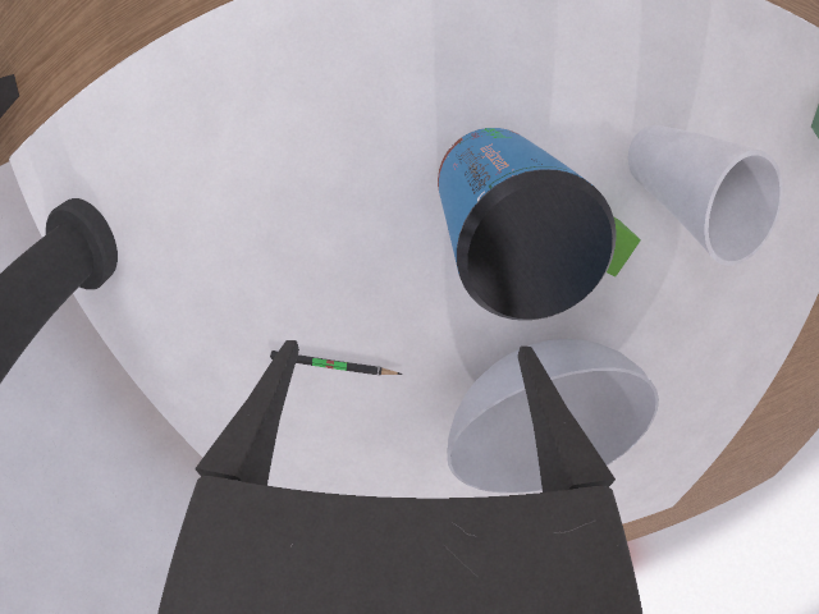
how much left or right till im lined up with the pencil @ (341, 365)
=> Left by 0.064 metres
Figure out the distance from the fingertips to the bowl @ (508, 426).
=> 0.269 metres
Relative to the gripper, is the can @ (522, 225) on the left? Reply YES or NO.
=> NO
Where does the spot at pixel (426, 367) sit, left or right, with respect to the gripper?
=> Right
On which side, left or right, of the fingers is the spot at pixel (243, 237)?
=> Left
For this image, determine the depth of the pencil @ (341, 365).
=> 0.329 metres
